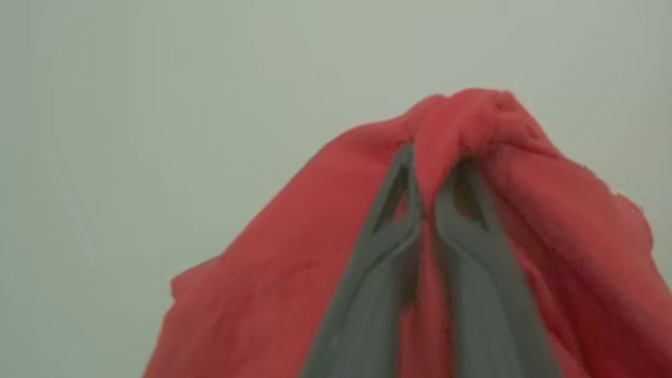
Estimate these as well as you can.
[INFO] camera range to pixel (40, 90): 13.9 inches
[INFO] d_depth(pixel (665, 51), pixel (408, 37)): 3.5 inches
[INFO] real distance pixel (155, 35) to pixel (40, 90): 3.2 inches
[INFO] pixel (149, 310) depth from viewpoint: 15.8 inches
[INFO] camera depth of pixel (144, 6): 14.2 inches
[INFO] distant one of pixel (155, 35), pixel (656, 194): pixel (656, 194)
[INFO] point-to-point distance pixel (408, 37)–pixel (149, 310): 11.7 inches
